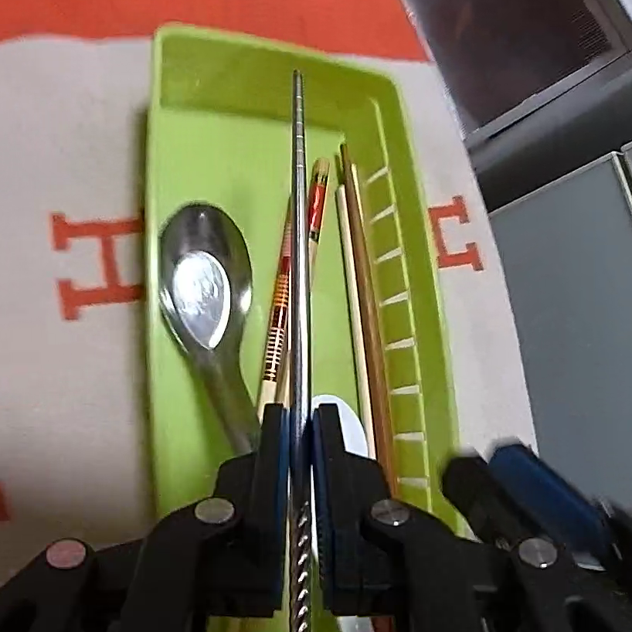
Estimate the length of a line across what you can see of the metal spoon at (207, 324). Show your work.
True size ≈ 8.2 cm
Endpoints: (201, 203), (211, 404)
Size in the image = √((211 − 201)² + (404 − 203)²) = 201 px
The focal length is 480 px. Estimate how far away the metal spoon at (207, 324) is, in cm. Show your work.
Depth = focal length × true size / size in the image = 480 × 8.2 / 201 = 19.6 cm
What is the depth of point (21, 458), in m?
0.153
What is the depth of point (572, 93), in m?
0.469
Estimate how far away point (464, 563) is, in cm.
6.3
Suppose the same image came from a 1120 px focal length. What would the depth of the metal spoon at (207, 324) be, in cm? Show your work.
Depth = focal length × true size / size in the image = 1120 × 8.2 / 201 = 45.7 cm
